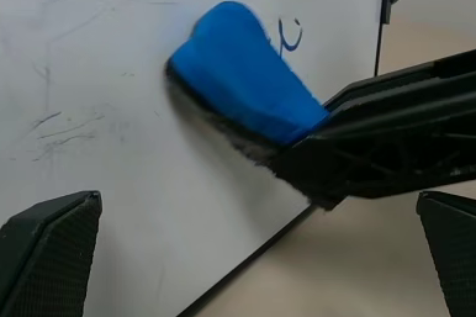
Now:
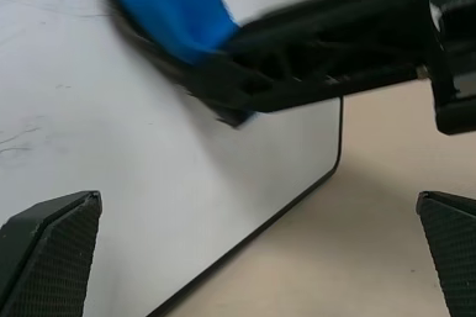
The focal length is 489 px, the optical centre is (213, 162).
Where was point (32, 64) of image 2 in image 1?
[102, 51]
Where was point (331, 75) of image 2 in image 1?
moved
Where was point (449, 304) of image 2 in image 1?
on the gripper
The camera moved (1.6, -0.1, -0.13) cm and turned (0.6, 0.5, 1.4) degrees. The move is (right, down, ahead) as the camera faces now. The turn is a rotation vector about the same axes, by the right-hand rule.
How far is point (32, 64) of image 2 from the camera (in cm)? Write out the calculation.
Same point in image 1: (102, 51)
Lens distortion: small
Corrected for the turn = (102, 51) rotated by (-0.6, -0.5, -1.4) degrees = (95, 59)
Parallax in x = 95 - 32 = 63 px
Pixels from centre = 95 - 213 = -118 px
Depth = (focal length · move right - pixels from centre · move ahead) / parallax = (489 · 1.6 - (-118) · (-0.13)) / 63 = (782.4 - 15.34) / 63 = 767.06 / 63 = 12.2 cm
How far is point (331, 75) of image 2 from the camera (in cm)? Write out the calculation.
Same point in image 1: it moved, so can't triangulate
Depth by eye ≈ 13.3 cm
